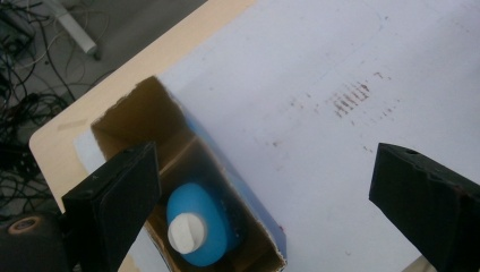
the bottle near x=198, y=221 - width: 7.8 centimeters
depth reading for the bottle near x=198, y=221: 21.0 centimeters
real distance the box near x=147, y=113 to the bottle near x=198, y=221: 18.3 centimeters
